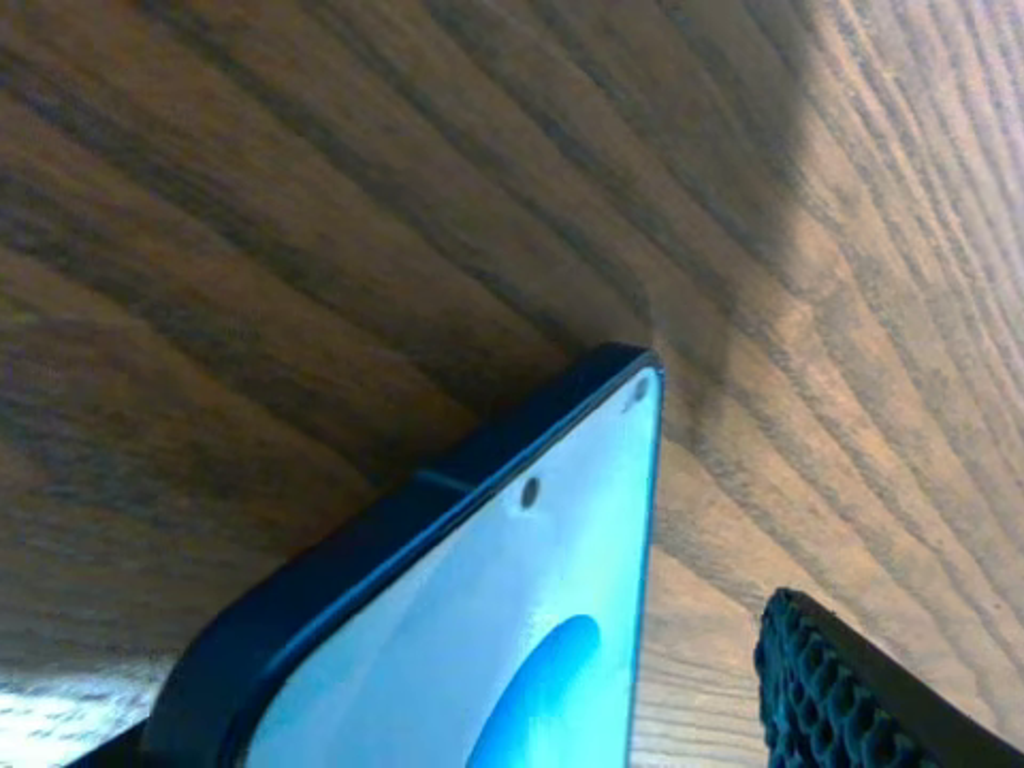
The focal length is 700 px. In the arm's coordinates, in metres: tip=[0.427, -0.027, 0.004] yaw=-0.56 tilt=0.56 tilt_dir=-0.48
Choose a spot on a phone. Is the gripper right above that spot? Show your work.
Phone: pixel (427, 647)
Going straight down, the gripper lands at: (557, 629)
Error right in the image ≈ -0.022 m
Error up in the image ≈ 0.018 m (measured in the arm's xy plane; from this camera angle, the point appears below the landing spot)
Image right, in the arm's axes = (cos(yaw), sin(yaw)) = (cos(-0.56), sin(-0.56)) = (0.847, -0.531)
Image up, in the arm's axes = (-sin(yaw), cos(yaw)) = (0.531, 0.847)
Move = error right · image right + error up · image up = -0.022 · (0.847, -0.531) + 0.018 · (0.531, 0.847) = (-0.009, 0.027) m
Target = tip + move = (0.427, -0.027) + (-0.009, 0.027) = (0.418, 0.000) m
Length of the move = √((-0.009)² + 0.027²) = 0.028 m
Lined up (within 0.02 m)? 0.028 ≥ 0.02, so no
